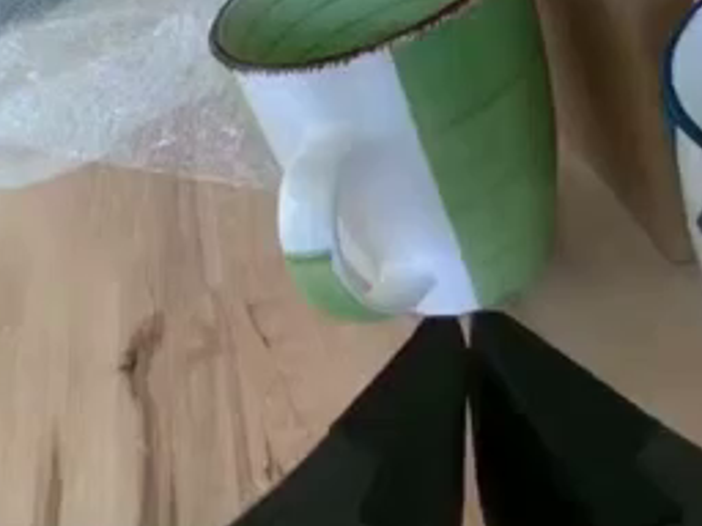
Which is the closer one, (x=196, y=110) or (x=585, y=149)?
(x=585, y=149)

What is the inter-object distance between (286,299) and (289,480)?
245mm

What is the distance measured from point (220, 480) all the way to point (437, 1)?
0.153 meters

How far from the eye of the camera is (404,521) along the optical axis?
0.196 feet

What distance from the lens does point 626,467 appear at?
0.219ft

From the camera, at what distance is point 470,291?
0.824 ft

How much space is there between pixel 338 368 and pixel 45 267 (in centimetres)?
16.7

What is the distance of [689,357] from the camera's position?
230 millimetres

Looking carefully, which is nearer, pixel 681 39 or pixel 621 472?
pixel 621 472

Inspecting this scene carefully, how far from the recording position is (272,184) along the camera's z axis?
36.6 cm

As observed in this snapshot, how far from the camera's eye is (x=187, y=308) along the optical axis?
1.073 ft

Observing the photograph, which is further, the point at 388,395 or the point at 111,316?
the point at 111,316

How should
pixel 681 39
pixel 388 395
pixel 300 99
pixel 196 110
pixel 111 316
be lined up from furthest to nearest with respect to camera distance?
1. pixel 196 110
2. pixel 111 316
3. pixel 300 99
4. pixel 681 39
5. pixel 388 395

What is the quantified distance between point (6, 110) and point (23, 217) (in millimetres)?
122

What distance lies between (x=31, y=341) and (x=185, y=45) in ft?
0.700

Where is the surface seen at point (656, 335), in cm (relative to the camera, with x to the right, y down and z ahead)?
(8.3, 1.9, 23.9)

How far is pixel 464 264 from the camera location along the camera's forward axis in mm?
243

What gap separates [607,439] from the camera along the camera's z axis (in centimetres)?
7.2

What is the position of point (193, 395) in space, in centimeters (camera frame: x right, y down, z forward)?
(-5.0, 4.2, 29.3)

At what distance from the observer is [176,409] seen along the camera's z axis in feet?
0.957

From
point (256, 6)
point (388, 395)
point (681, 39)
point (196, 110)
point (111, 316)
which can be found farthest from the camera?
point (196, 110)

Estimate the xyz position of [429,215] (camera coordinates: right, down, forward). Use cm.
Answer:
(2.0, -1.3, 22.8)

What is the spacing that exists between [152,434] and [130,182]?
154mm
